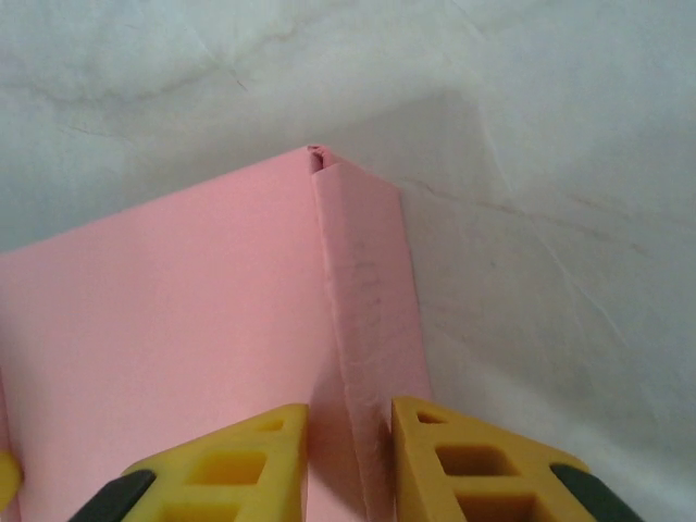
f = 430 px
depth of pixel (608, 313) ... 10.2 cm.
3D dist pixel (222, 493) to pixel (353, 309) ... 4.3 cm.
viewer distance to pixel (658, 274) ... 9.7 cm.
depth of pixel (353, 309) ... 9.0 cm.
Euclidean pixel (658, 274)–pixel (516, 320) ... 3.3 cm.
